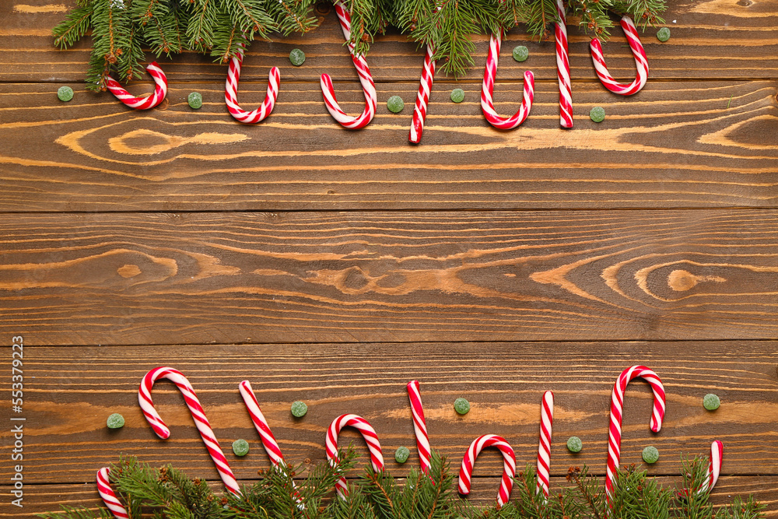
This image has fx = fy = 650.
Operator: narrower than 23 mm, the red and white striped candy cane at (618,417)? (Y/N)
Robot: N
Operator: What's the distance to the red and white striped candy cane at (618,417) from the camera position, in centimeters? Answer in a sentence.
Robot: The camera sees the red and white striped candy cane at (618,417) at a depth of 58.6 cm.
